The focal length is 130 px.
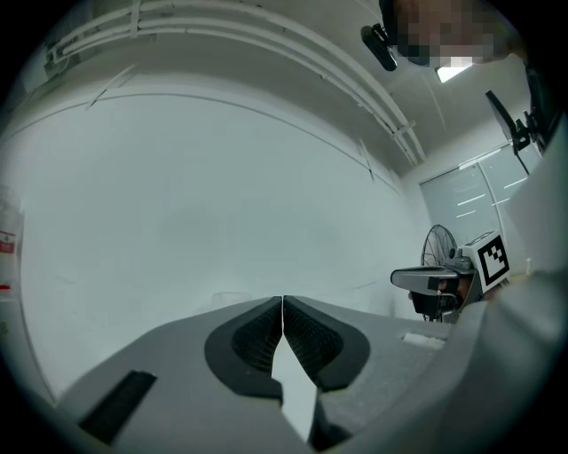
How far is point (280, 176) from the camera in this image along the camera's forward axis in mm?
701

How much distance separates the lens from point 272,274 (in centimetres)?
53.8

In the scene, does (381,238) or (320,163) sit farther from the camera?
(381,238)

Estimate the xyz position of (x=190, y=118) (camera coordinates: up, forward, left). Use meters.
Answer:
(0.615, 0.539, 0.537)

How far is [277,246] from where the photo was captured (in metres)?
0.585

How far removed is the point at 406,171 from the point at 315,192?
103.56 inches

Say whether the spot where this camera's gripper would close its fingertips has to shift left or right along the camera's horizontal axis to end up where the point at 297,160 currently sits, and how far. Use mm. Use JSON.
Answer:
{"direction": "right", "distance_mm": 71}

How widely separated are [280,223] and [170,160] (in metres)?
0.590

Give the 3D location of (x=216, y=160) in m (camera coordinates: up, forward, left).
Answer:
(0.312, 0.555, 0.326)

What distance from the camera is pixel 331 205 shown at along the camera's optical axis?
32.66 inches

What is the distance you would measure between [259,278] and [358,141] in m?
2.048

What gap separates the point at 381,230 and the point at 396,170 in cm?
206.7

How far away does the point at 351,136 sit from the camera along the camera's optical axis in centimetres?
147.5

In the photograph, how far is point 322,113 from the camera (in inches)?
51.49

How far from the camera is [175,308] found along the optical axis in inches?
13.50

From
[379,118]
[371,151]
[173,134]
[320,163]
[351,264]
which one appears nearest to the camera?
[173,134]

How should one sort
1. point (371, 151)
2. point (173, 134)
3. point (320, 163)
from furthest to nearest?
point (371, 151), point (320, 163), point (173, 134)

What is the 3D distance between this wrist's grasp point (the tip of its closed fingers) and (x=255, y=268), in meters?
0.440

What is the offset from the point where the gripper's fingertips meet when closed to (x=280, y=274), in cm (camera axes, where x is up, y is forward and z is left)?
(-15.2, 44.7, 2.7)

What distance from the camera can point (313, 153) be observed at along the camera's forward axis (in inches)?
35.71

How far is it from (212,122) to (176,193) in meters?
0.488

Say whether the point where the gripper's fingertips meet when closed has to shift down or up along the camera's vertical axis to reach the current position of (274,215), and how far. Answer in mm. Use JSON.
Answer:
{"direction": "up", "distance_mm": 108}

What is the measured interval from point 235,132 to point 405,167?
9.974 ft

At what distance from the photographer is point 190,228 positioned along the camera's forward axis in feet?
1.449

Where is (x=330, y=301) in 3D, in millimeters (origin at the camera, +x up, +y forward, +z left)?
(-396, 631, -237)

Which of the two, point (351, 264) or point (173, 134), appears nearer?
point (173, 134)
